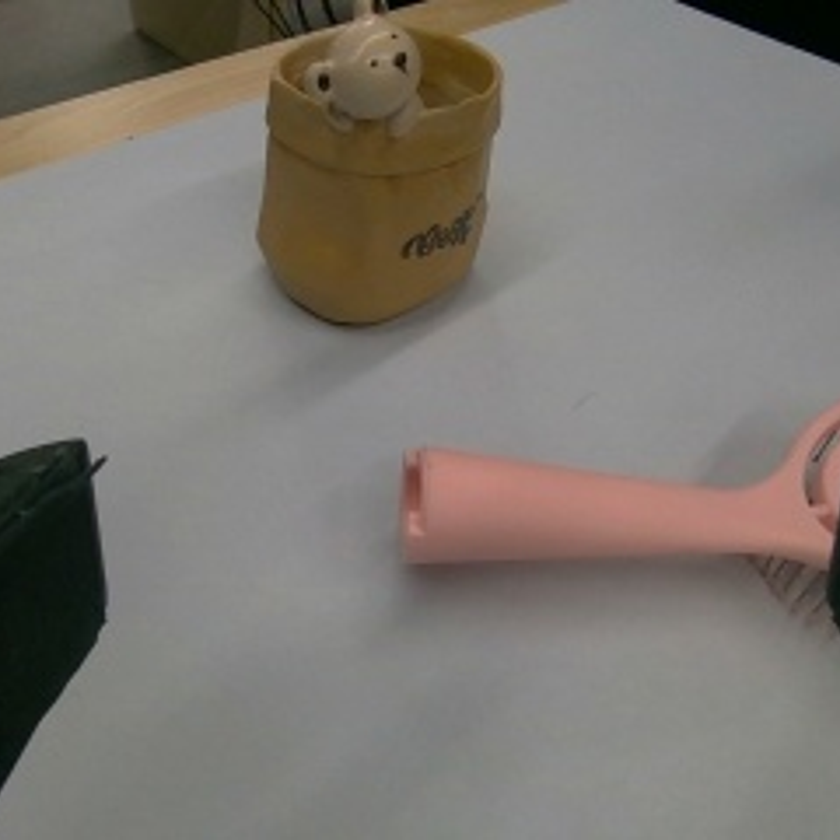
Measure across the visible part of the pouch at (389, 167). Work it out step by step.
True size ≈ 7.4 cm
Edges: (266, 148), (484, 182)
Size in pixels = √((484 - 266)² + (182 - 148)²) = 221 px
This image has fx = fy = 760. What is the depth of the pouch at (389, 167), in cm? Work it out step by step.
Depth = focal length × true size / size in pixels = 760 × 7.4 / 221 = 25.4 cm
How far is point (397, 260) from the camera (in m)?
0.256
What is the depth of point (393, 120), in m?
0.222
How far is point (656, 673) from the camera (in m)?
0.193
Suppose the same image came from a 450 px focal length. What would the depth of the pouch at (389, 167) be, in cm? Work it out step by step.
Depth = focal length × true size / size in pixels = 450 × 7.4 / 221 = 15.1 cm
